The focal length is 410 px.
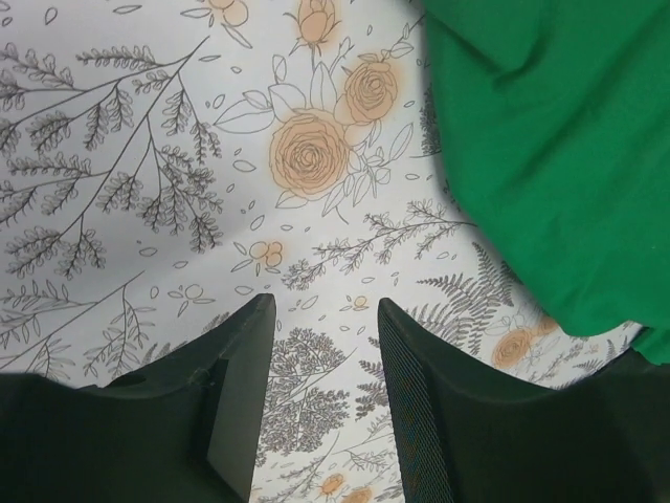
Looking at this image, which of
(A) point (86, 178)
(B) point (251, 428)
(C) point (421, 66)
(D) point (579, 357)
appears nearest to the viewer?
(B) point (251, 428)

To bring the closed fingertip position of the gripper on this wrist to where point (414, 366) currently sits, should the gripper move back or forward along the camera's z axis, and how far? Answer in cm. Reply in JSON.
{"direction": "back", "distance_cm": 6.4}

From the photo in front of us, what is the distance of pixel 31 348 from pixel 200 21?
0.154m

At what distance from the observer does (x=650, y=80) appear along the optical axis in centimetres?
22.6

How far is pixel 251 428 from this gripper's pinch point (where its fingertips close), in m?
0.052

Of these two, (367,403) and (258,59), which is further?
(367,403)

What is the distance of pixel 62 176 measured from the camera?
0.509 ft

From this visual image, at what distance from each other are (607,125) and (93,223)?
0.269 m

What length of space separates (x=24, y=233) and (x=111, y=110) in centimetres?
5.9

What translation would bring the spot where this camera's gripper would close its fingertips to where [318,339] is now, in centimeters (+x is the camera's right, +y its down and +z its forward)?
(-0.3, 3.1, 9.1)

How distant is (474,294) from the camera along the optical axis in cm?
27.8

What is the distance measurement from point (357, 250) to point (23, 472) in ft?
0.644

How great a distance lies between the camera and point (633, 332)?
1.301 feet

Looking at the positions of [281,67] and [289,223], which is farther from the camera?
[289,223]

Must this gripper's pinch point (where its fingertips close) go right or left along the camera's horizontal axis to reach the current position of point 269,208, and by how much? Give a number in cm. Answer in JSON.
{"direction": "left", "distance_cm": 2.6}

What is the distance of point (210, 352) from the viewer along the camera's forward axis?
9.1 centimetres

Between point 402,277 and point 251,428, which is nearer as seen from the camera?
point 251,428

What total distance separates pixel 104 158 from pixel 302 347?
5.56 inches

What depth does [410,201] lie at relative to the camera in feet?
0.733

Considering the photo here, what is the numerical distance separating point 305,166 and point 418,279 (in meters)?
0.105

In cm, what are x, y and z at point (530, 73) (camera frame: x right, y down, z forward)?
(10.0, -8.9, 20.0)

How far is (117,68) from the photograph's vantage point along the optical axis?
0.147 m

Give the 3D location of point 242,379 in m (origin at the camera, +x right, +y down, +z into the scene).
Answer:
(-0.020, 0.029, 0.097)

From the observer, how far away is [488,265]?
0.271 m

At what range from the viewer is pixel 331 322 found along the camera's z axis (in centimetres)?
23.8

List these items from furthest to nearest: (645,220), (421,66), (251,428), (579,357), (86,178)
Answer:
(579,357), (645,220), (421,66), (86,178), (251,428)

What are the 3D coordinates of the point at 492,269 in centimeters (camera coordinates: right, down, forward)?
(11.1, 1.0, 27.4)
